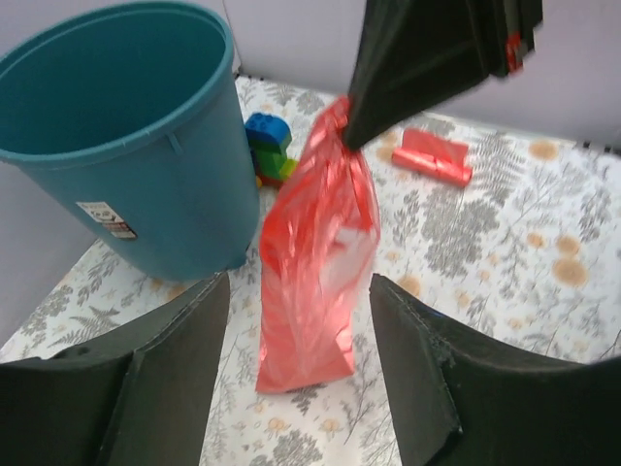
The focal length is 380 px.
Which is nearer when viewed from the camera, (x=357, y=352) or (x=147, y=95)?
(x=357, y=352)

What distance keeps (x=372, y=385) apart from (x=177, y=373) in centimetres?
38.1

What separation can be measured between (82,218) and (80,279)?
21.9 cm

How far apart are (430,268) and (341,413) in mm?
215

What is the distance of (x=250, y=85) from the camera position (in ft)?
2.523

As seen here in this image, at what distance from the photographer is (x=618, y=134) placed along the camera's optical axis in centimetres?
60.5

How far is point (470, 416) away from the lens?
62 millimetres

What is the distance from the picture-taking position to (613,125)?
59.9 cm

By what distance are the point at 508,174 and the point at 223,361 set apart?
1.612 ft

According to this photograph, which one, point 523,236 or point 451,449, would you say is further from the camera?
point 523,236

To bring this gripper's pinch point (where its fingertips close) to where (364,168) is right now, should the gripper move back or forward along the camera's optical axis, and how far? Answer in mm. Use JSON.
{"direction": "forward", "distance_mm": 74}

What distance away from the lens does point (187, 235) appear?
41.8 cm

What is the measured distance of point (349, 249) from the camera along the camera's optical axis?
22.1 cm

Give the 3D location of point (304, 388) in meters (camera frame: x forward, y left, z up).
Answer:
(0.434, -0.002, -0.174)

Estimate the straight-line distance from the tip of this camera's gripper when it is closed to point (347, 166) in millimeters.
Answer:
96

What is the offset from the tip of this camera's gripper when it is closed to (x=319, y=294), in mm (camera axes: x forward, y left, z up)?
(68, -11, -15)

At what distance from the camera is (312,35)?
2.281 feet

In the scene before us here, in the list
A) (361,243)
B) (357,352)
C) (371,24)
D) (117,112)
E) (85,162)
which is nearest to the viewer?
(371,24)

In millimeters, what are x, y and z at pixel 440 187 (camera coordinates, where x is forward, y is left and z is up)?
(574, -207, 73)

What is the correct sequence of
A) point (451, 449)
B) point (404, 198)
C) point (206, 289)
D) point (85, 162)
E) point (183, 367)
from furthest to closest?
point (404, 198), point (85, 162), point (206, 289), point (183, 367), point (451, 449)

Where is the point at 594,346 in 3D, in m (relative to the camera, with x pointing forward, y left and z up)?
(0.426, -0.330, -0.124)

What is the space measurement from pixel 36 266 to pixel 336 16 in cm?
61.4

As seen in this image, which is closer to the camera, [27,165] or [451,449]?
[451,449]

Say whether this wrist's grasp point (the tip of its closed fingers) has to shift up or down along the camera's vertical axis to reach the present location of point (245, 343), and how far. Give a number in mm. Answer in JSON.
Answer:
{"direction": "down", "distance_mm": 114}

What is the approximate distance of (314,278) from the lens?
219 millimetres

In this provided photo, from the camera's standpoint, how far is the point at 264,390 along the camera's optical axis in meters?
0.425

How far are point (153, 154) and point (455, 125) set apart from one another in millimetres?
521
